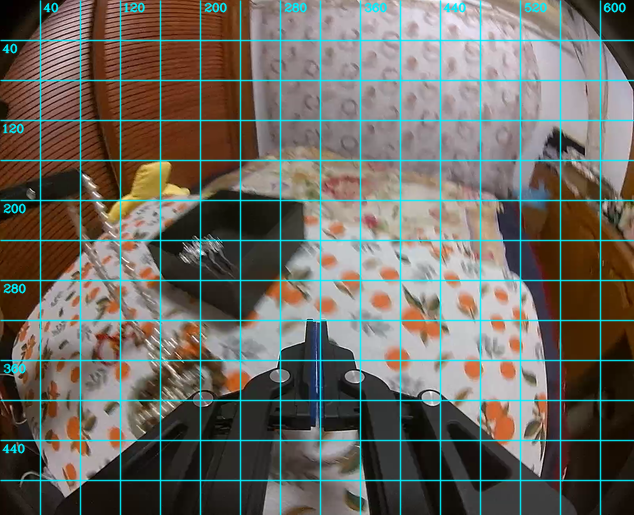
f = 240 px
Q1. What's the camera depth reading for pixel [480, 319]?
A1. Looks like 205 millimeters.

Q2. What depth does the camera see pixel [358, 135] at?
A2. 1782 millimeters, roughly.

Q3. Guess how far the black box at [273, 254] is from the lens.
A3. Roughly 223 millimeters from the viewpoint.

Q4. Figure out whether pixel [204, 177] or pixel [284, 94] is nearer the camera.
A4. Pixel [204, 177] is the nearer one.

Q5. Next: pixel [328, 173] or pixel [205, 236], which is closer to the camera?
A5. The closer one is pixel [205, 236].

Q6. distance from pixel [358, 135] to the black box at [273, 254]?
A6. approx 1938 millimeters

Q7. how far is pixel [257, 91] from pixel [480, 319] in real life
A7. Approximately 2334 millimeters.

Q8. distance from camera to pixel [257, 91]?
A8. I'd say 1734 millimeters.

